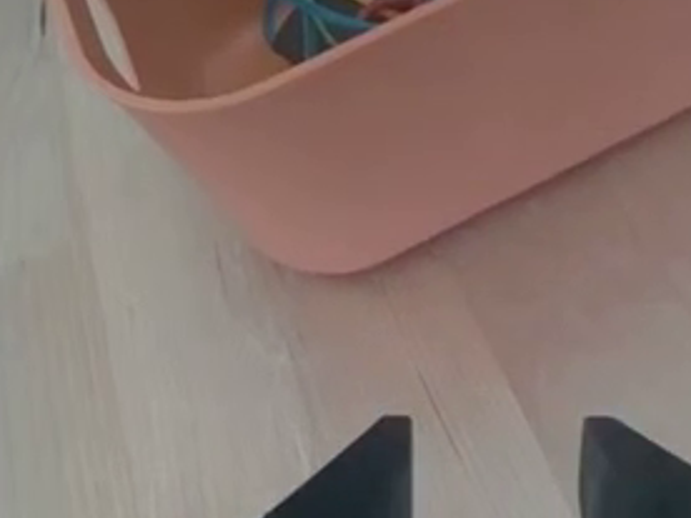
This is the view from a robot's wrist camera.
[request] I'd like to know how much farther the surface at (454,158) is than the surface at (441,43) from where the camera is. In cm, please. Roughly is fine.
[reply] 3 cm
[request] I'd like to know how much farther the surface at (86,329) is than the surface at (484,88) from where the camera is. In cm, please. Roughly is fine.
[reply] 7 cm
[request] I'd like to know how much farther the surface at (286,354) is than the surface at (396,486) from where the camera is. In cm, please. Roughly is fine.
[reply] 13 cm
[request] I need the actual distance from the surface at (484,88) to the surface at (454,158), not the on-screen one. In cm, please. Roughly is fine.
[reply] 2 cm
[request] What depth does the camera see the surface at (324,441) at, in cm? Roughly is fine.
[reply] 20 cm
